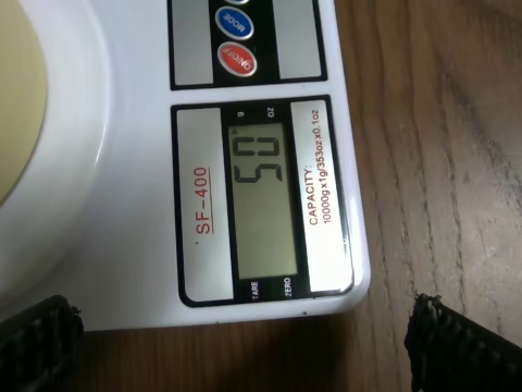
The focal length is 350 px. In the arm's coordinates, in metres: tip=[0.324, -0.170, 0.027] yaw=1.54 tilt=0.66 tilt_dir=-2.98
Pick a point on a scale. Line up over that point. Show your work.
Scale: pixel (185, 195)
Spot straight below the gripper: (250, 313)
Error right in the picture ≈ -0.022 m
Error up in the picture ≈ 0.037 m
Picture right, in the arm's axes = (cos(yaw), sin(yaw)) = (cos(1.54), sin(1.54)) = (0.031, 1.000)
Picture up, in the arm's axes = (-sin(yaw), cos(yaw)) = (-1.000, 0.031)
Move = error right · picture right + error up · picture up = -0.022 · (0.031, 1.000) + 0.037 · (-1.000, 0.031) = (-0.038, -0.021) m
Target = tip + move = (0.324, -0.170) + (-0.038, -0.021) = (0.286, -0.191) m
Distance to move = √((-0.038)² + (-0.021)²) = 0.043 m
Lined up to begin with (within 0.02 m)? 0.043 ≥ 0.02, so no
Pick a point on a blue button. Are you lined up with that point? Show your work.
Blue button: pixel (234, 22)
Spot straight below the gripper: (250, 313)
Error right in the picture ≈ -0.007 m
Error up in the picture ≈ 0.103 m
Picture right, in the arm's axes = (cos(yaw), sin(yaw)) = (cos(1.54), sin(1.54)) = (0.031, 1.000)
Picture up, in the arm's axes = (-sin(yaw), cos(yaw)) = (-1.000, 0.031)
Move = error right · picture right + error up · picture up = -0.007 · (0.031, 1.000) + 0.103 · (-1.000, 0.031) = (-0.103, -0.004) m
Target = tip + move = (0.324, -0.170) + (-0.103, -0.004) = (0.221, -0.174) m
Distance to move = √((-0.103)² + (-0.004)²) = 0.103 m
Lined up (within 0.02 m)? 0.103 ≥ 0.02, so no
